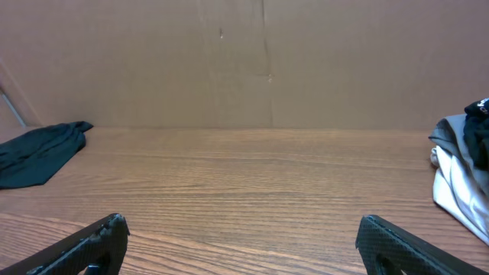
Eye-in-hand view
After a 14 cm push forward along its pointing axis, is the end effector still shy of the cloth at (459, 195)?
yes
Is the dark fabric at (476, 128) left or right of the gripper, and by how much? A rough figure will do.
31 cm to the right
Horizontal alignment with the cloth at (459, 195) requires moving which way, left or right?
right
Please estimate how far the dark fabric at (476, 128) lies ahead of the gripper tips along its pointing axis. A rough figure will do.
24 cm
